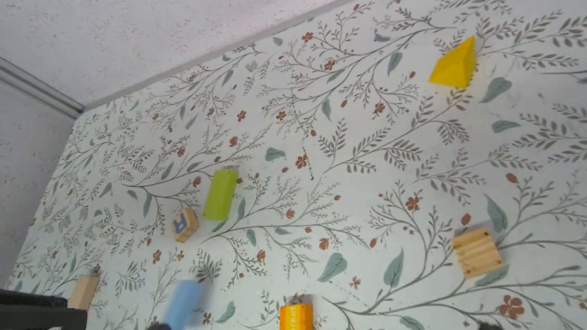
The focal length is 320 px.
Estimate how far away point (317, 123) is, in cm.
39.4
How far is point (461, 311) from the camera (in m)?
0.249
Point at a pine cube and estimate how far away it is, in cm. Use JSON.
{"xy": [477, 254], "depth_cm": 24.7}
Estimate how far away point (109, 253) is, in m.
0.477
